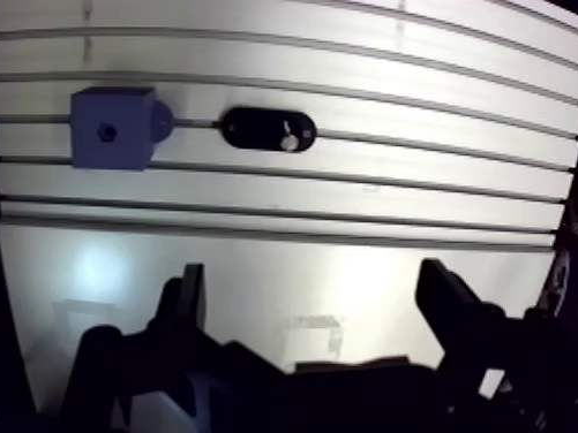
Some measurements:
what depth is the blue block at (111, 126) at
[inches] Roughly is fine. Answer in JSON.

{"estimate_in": 16}

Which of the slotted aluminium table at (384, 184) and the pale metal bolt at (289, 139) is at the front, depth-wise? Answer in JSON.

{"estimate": "pale metal bolt"}

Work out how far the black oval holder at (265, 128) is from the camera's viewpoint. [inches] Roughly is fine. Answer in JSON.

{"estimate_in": 19}

